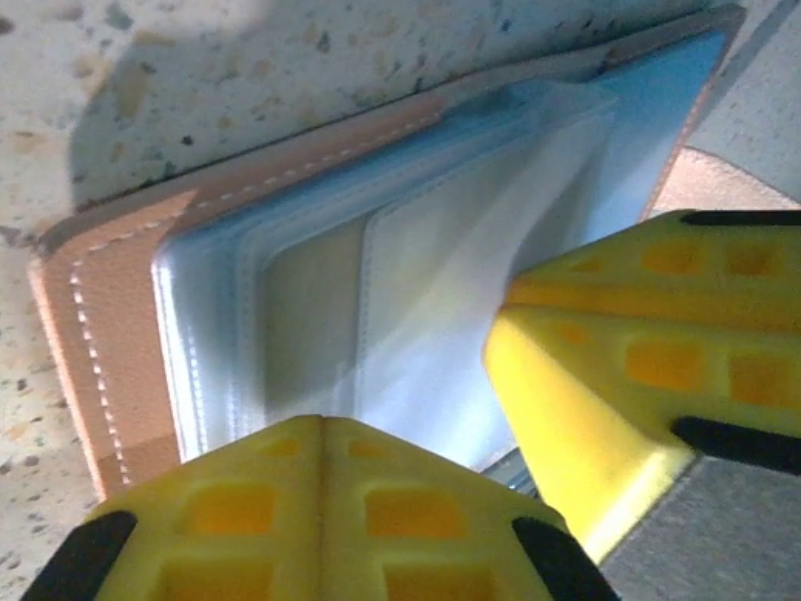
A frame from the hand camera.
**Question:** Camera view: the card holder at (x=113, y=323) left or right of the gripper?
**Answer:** The answer is left.

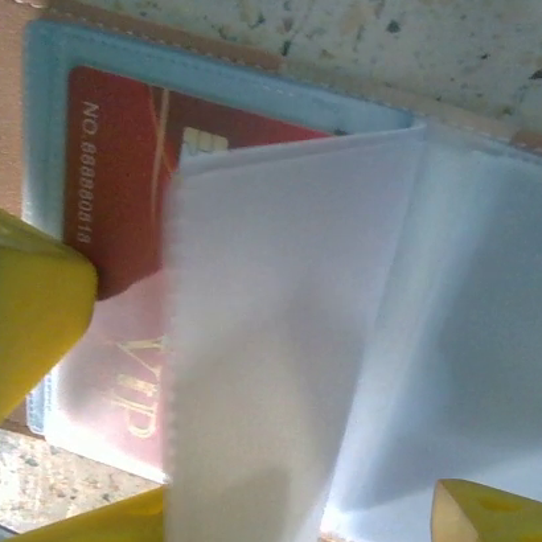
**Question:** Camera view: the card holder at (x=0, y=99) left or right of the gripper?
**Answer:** The answer is left.

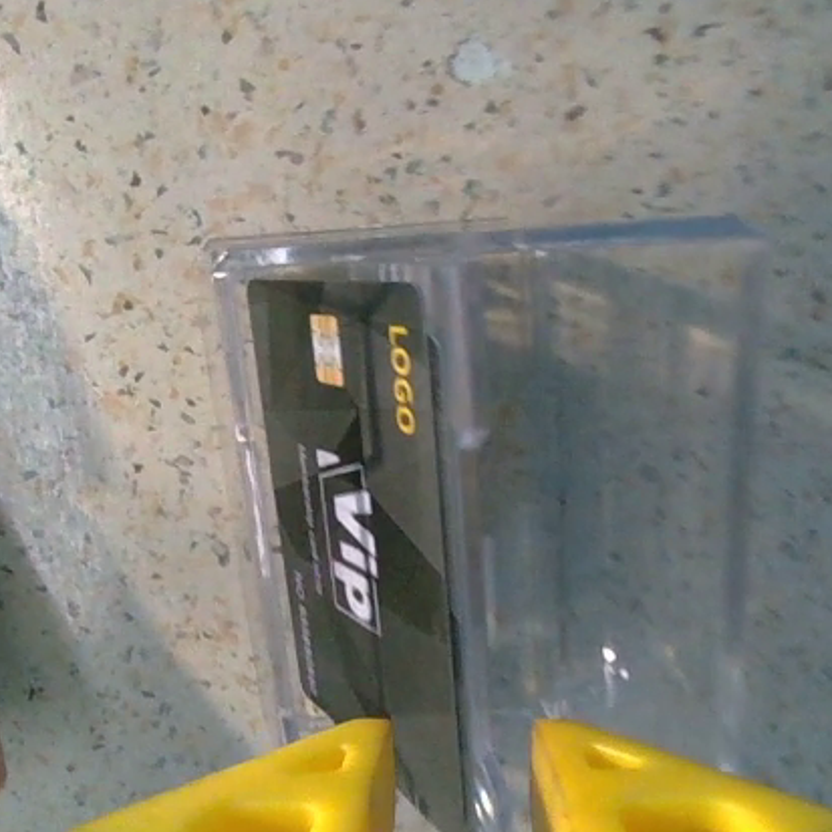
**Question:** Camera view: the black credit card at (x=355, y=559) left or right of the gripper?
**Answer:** The answer is left.

